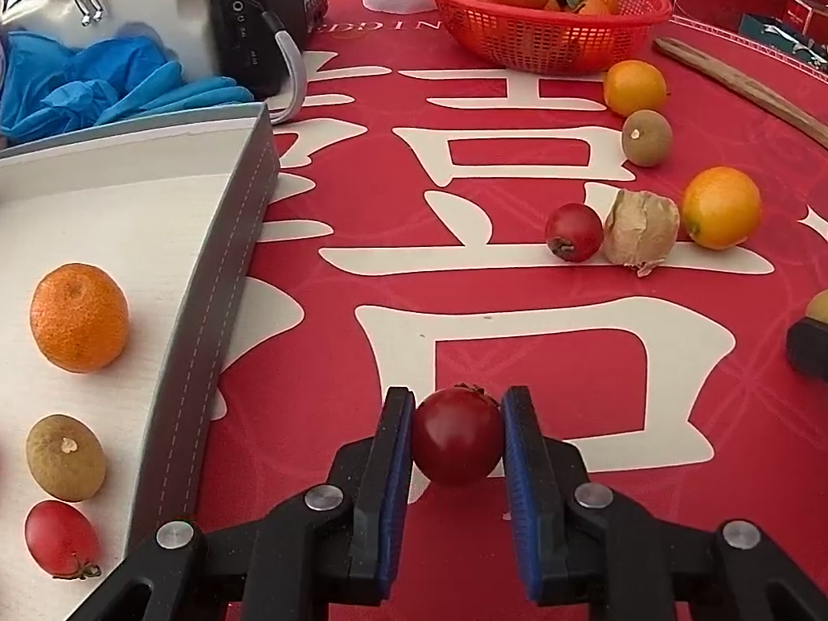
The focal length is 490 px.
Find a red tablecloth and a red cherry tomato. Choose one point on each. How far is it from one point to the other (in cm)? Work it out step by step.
Red tablecloth: at (782, 166), depth ≈ 23.6 cm
Red cherry tomato: at (457, 434), depth ≈ 10.7 cm
Offset in the image plane ≈ 21.4 cm
Depth offset = 23.6 − 10.7 = 12.9 cm
Distance = √(offset in the image plane² + depth offset²) = √(21.4² + 12.9²) = 25.0 cm
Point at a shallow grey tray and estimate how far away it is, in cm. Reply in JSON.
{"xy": [211, 310], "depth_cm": 13.8}
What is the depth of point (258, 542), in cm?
6.6
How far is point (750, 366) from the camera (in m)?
0.151
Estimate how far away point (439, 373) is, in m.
0.152
